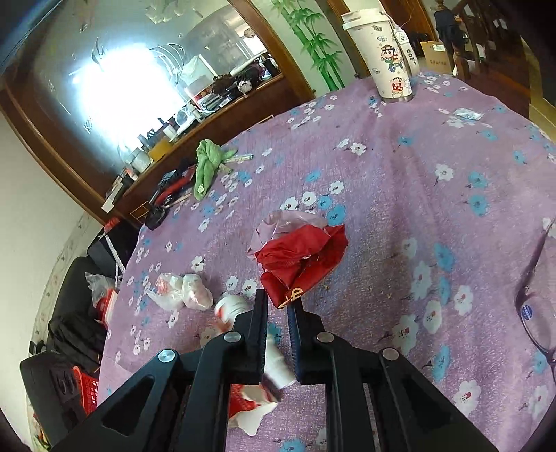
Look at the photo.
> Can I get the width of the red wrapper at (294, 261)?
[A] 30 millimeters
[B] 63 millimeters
A
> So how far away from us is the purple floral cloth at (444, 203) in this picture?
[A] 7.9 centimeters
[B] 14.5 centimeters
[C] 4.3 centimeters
B
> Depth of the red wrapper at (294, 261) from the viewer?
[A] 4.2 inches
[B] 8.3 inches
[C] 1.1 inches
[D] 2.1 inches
A
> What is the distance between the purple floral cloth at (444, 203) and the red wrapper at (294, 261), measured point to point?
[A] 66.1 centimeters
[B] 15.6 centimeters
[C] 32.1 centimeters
B
